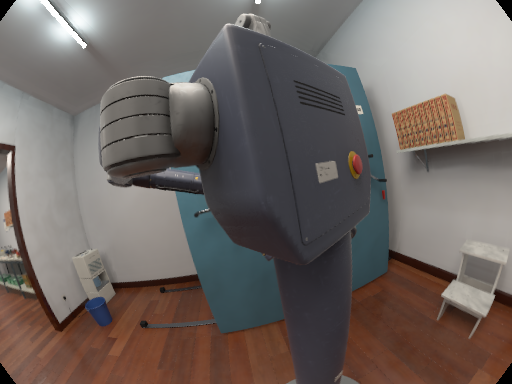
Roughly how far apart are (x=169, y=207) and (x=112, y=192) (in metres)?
0.908

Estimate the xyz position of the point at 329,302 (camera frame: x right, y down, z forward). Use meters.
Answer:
(0.123, 0.185, 0.256)

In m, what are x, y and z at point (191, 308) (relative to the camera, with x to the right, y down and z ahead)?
(-0.679, 1.226, 1.602)

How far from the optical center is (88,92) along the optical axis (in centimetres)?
152.2

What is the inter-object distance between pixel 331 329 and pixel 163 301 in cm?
219.4

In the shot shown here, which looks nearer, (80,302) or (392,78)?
(392,78)

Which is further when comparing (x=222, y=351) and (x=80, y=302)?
(x=80, y=302)

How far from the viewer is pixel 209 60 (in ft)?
0.645

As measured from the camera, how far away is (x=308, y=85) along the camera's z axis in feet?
0.732

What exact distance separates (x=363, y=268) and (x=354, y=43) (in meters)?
2.366

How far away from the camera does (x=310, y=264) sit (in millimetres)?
254

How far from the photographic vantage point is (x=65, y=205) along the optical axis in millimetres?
1586

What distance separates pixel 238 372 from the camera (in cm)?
79.0

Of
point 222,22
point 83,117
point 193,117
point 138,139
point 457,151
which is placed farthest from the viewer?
point 83,117

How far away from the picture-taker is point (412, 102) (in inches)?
41.84

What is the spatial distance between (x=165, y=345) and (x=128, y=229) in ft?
5.302

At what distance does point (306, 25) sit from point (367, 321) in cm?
295.5

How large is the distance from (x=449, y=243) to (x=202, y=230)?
2.001 meters

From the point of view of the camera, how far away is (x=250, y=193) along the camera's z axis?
180 millimetres

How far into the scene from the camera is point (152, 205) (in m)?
2.122

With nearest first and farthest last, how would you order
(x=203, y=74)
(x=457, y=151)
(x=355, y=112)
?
(x=203, y=74)
(x=355, y=112)
(x=457, y=151)

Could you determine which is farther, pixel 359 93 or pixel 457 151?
pixel 359 93

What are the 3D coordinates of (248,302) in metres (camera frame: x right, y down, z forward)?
(-0.056, 0.820, 1.207)
